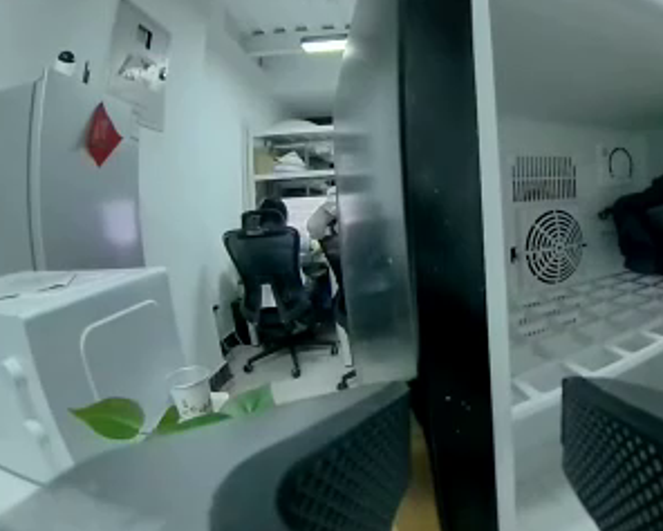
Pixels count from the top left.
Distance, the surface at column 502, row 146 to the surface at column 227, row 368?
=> approx. 2912 mm
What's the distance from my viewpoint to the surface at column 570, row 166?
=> approx. 292 mm
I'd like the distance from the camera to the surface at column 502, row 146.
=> approx. 286 mm
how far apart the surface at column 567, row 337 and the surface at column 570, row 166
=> approx. 212 mm
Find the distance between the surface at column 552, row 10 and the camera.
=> approx. 97 mm
